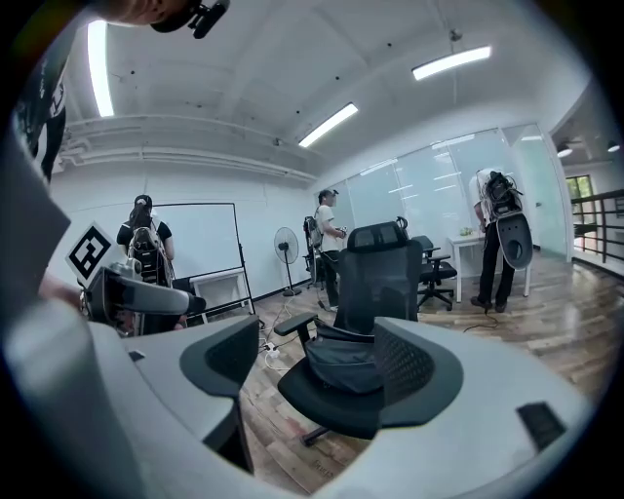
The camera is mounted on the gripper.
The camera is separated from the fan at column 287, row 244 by 3.16 metres.
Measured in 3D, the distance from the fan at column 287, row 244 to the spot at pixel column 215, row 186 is 1.95 metres.
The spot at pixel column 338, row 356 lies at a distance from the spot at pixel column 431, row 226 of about 2.86 metres.
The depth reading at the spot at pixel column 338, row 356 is 0.46 metres.
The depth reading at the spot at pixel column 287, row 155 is 3.61 metres.
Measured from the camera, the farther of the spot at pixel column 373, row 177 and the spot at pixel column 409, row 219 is the spot at pixel column 373, row 177.
